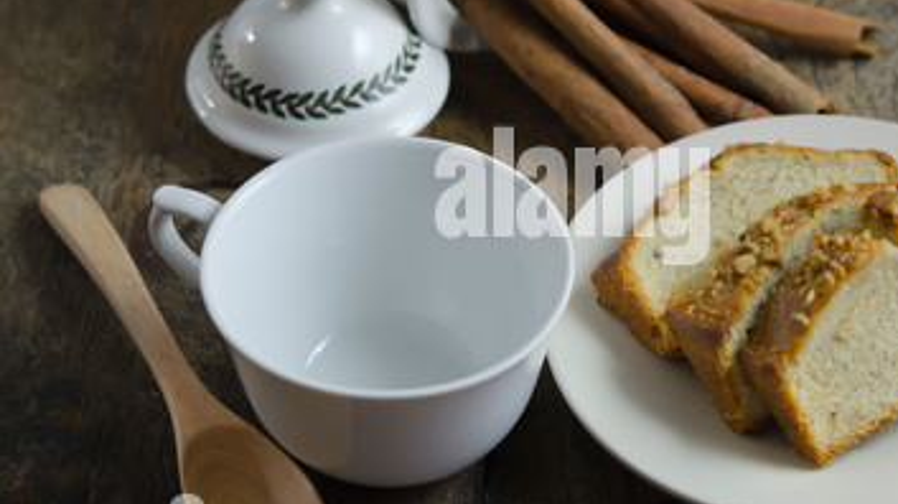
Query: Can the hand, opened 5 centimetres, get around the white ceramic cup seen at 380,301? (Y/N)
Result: N.
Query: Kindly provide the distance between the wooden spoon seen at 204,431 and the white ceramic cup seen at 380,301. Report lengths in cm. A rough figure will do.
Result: It's about 8 centimetres.
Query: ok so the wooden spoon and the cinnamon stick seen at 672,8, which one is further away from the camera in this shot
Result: The farther one is the cinnamon stick.
